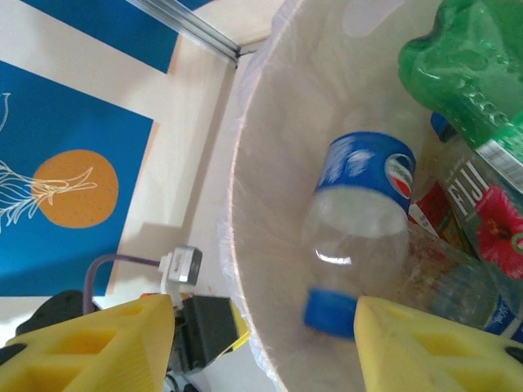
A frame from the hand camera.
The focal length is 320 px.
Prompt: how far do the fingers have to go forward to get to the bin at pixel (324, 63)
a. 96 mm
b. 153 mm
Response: b

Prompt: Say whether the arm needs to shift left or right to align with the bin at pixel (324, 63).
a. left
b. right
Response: b

